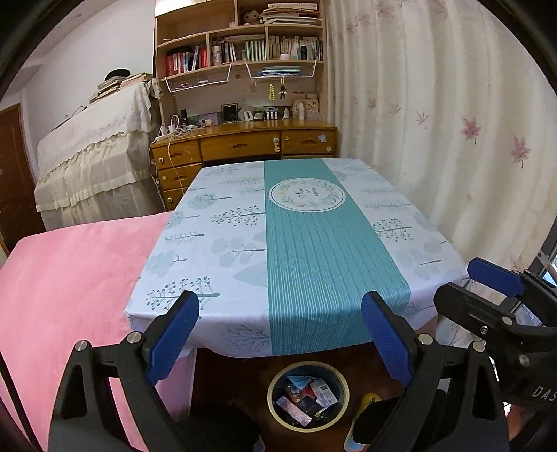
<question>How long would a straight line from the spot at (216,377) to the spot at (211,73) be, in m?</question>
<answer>1.810</answer>
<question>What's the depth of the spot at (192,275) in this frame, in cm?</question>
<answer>34.1</answer>
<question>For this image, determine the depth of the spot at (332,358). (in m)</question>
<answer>0.799</answer>
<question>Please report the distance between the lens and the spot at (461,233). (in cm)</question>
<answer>35.9</answer>
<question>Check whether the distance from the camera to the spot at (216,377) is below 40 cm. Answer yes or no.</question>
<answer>no</answer>
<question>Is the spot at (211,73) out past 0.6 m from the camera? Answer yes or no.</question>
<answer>yes</answer>
